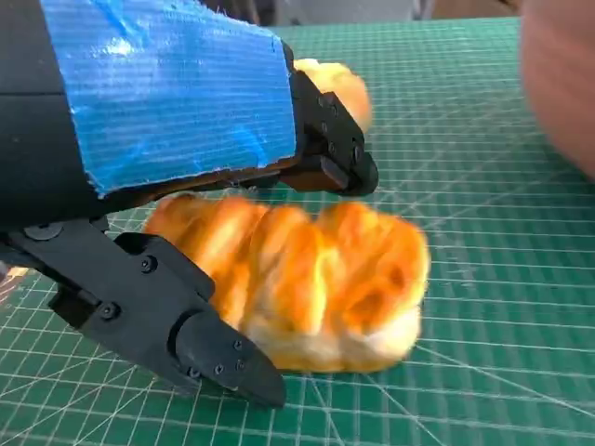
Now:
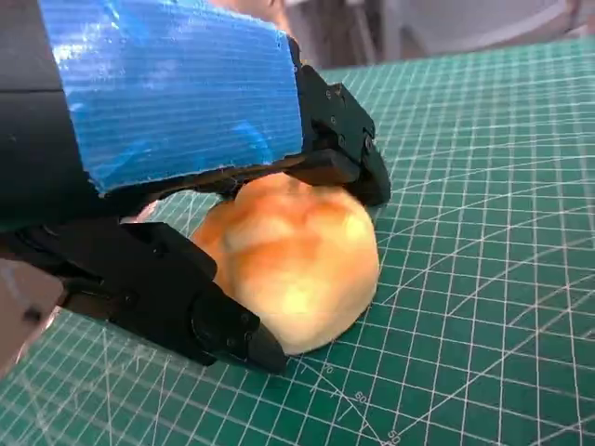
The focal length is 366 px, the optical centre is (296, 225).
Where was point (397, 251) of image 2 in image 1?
hidden
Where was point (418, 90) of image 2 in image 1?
[349, 39]
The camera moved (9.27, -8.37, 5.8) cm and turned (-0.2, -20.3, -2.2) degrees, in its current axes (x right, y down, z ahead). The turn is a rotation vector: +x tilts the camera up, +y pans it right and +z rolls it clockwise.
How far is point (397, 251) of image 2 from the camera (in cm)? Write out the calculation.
In image 1: hidden, so can't triangulate
Depth by eye ≈ 16.1 cm
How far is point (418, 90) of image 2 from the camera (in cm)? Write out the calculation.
In image 1: (349, 39)
Lens distortion: small
Corrected for the turn = (349, 39) rotated by (0.2, 20.3, 2.2) degrees = (504, 18)
Disparity in x = 504 - 418 = 86 px
Pixels from centre = 504 - 296 = 208 px
Depth = (focal length · move right - pixels from centre · move ahead) / disparity = (366 · 9.27 - 208 · 5.8) / 86 = (3392.82 - 1206.4) / 86 = 2186.42 / 86 = 25.4 cm
